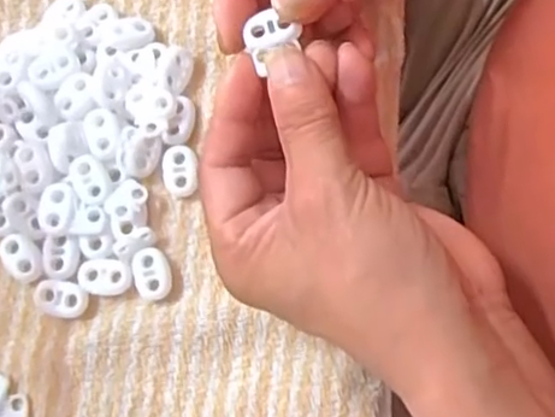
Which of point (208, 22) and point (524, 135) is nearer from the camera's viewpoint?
point (524, 135)

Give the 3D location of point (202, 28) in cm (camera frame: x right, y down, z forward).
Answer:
(-3.4, -8.2, 32.6)

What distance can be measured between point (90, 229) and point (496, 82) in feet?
0.62

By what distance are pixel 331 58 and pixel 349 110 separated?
0.02 m

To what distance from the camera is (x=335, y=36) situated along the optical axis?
283 mm

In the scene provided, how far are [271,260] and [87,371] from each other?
10.8cm

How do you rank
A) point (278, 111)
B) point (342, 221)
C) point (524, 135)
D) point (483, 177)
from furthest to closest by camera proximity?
point (483, 177), point (524, 135), point (278, 111), point (342, 221)

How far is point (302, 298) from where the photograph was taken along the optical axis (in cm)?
24.1

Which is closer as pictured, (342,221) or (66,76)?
(342,221)

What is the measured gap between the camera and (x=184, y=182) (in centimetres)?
31.1

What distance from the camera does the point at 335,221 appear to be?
0.23 meters

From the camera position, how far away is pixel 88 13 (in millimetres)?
328

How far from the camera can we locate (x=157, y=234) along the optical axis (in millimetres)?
313

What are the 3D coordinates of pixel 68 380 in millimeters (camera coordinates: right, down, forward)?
(-88, 72, 302)

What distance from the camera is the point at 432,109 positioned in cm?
39.7

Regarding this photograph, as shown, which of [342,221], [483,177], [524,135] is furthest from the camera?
[483,177]

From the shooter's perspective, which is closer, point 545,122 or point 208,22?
point 545,122

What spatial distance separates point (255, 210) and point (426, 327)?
7.9cm

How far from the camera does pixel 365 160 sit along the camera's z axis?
277mm

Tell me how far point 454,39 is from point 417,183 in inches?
3.99

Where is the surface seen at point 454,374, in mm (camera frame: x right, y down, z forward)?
(57, 53, 224)

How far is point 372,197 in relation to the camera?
0.23 metres
